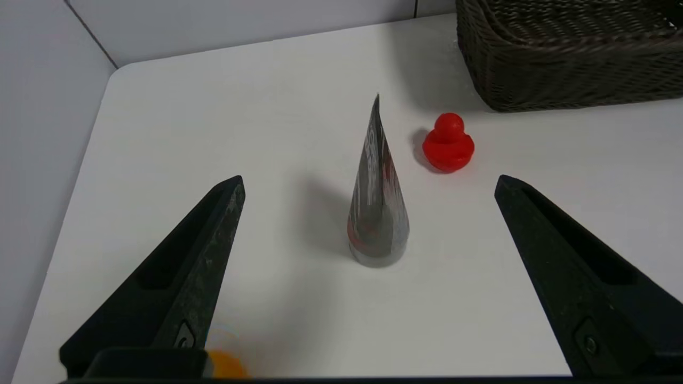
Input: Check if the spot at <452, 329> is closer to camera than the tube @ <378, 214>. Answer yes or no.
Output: No.
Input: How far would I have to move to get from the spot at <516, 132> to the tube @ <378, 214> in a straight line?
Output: About 0.211 m.
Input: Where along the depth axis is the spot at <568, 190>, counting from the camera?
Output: About 0.308 m.
